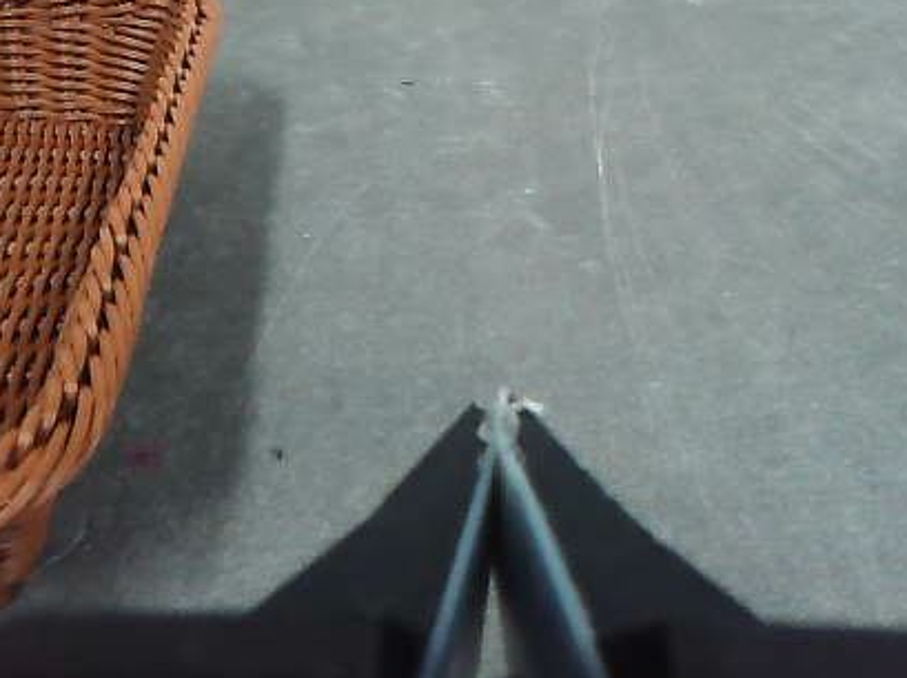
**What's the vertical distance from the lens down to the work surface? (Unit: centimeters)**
21.6 centimeters

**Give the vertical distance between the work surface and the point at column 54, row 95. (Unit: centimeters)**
2.4 centimeters

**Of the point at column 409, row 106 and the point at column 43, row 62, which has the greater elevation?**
the point at column 43, row 62

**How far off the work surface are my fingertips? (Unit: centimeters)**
12.0 centimeters

